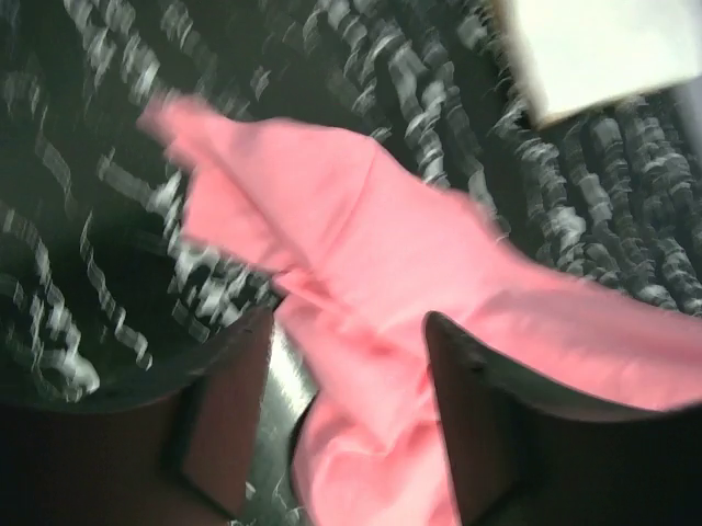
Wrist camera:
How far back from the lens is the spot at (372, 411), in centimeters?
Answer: Around 32.1 centimeters.
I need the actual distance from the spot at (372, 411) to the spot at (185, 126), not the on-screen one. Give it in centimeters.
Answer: Around 24.8 centimeters.
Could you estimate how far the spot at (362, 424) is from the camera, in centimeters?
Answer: Around 32.0 centimeters.
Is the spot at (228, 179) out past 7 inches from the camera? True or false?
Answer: True.
